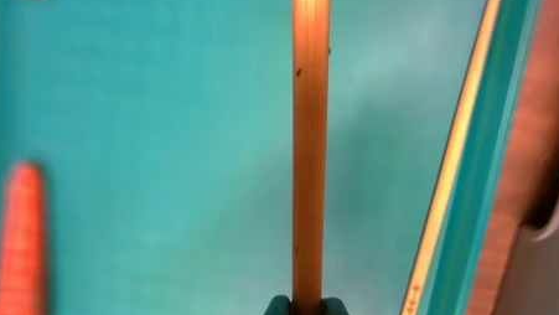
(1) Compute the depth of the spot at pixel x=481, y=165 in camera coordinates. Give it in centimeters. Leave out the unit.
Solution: 20.2
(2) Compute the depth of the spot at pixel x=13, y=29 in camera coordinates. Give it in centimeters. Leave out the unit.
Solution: 26.0
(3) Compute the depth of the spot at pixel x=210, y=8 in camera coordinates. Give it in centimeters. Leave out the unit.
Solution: 23.3
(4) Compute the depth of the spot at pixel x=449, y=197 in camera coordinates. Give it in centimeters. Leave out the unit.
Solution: 21.3
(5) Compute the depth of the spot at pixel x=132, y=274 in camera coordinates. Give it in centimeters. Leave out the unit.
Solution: 26.2
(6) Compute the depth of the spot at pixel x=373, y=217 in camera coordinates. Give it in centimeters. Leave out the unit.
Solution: 22.4
